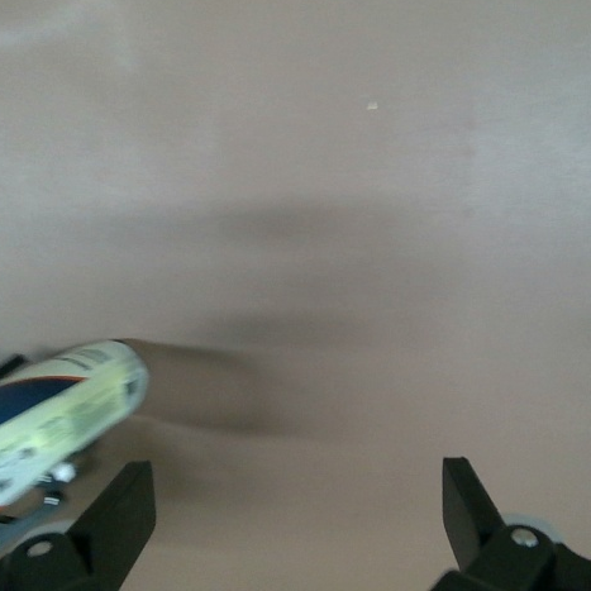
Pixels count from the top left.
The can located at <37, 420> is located 24.7 centimetres from the end effector's fingertips.
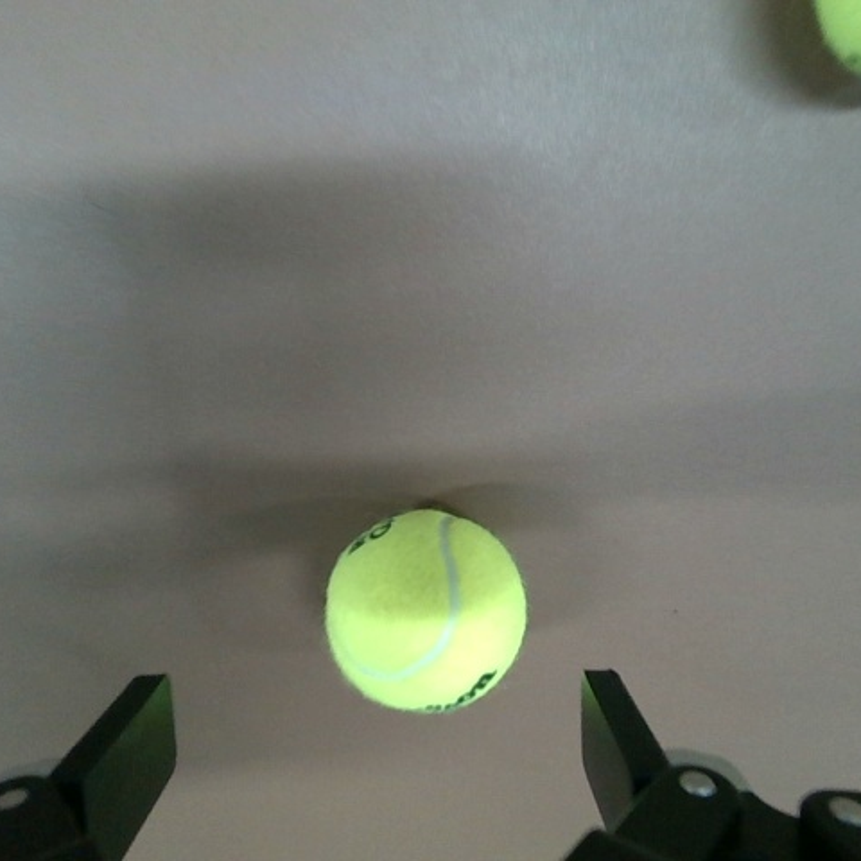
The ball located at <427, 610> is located 4.4 centimetres from the end effector's fingertips.
